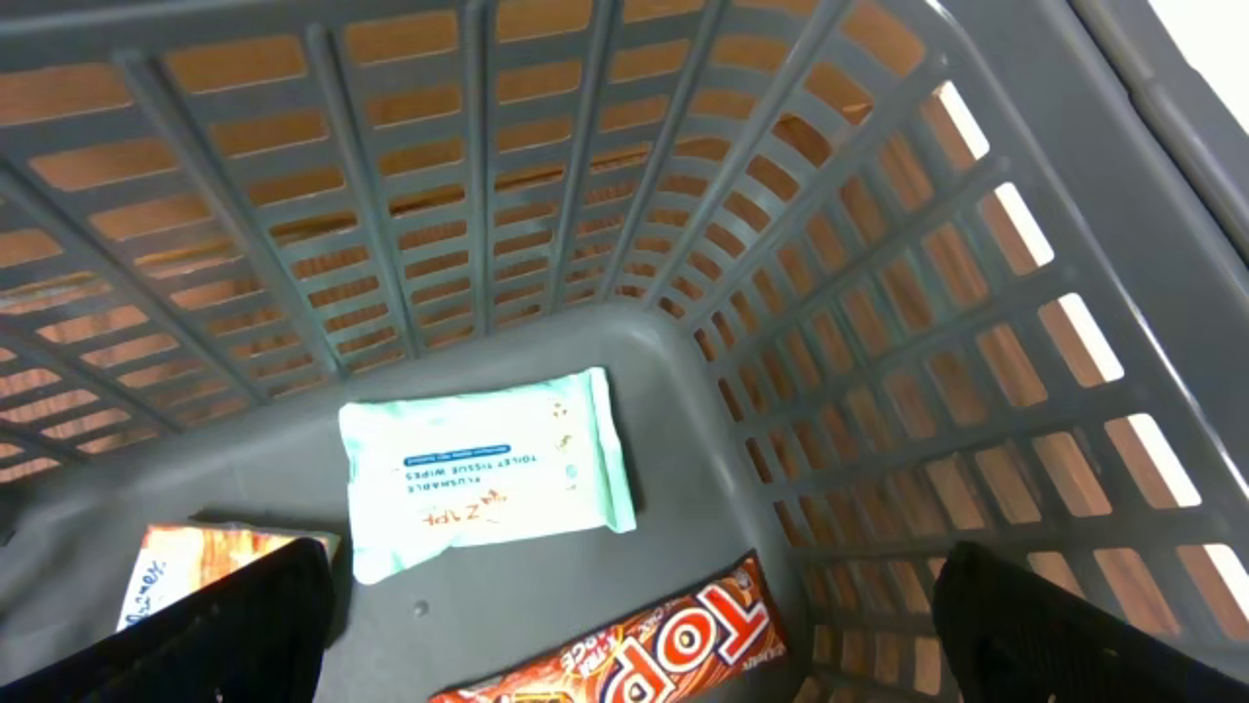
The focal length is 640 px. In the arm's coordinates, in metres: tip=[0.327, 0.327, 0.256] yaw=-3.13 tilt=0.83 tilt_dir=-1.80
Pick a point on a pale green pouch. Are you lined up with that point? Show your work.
Pale green pouch: pixel (483, 467)
Going straight down, the gripper lands at: (506, 577)
Offset right in the picture: about -0.015 m
Offset up in the picture: about 0.049 m
Picture right, in the arm's axes = (cos(yaw), sin(yaw)) = (cos(-3.13), sin(-3.13)) = (-1.000, -0.012)
Picture up, in the arm's axes = (-sin(yaw), cos(yaw)) = (0.012, -1.000)
Move = offset right * picture right + offset up * picture up = -0.015 * (-1.000, -0.012) + 0.049 * (0.012, -1.000) = (0.016, -0.049) m
Target = tip + move = (0.327, 0.327) + (0.016, -0.049) = (0.343, 0.278) m
Distance to move = sqrt(0.016^2 + (-0.049)^2) = 0.052 m
Lined up (within 0.02 m)? 0.052 >= 0.02, so no
